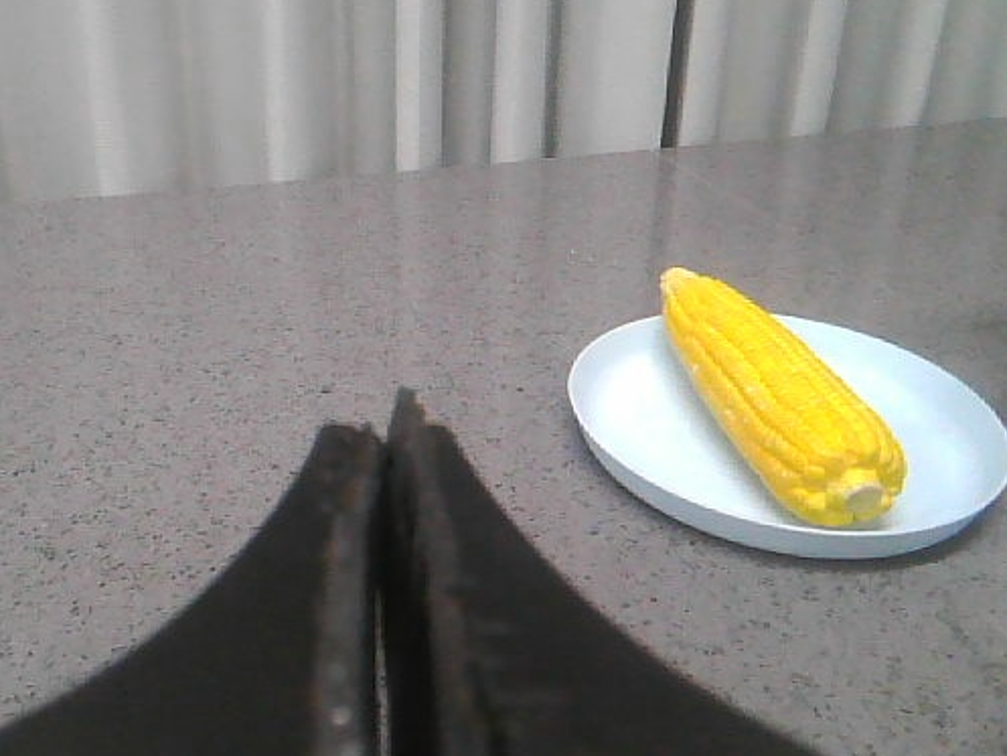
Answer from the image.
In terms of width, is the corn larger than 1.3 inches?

Yep

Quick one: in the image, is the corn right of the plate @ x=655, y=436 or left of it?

Right

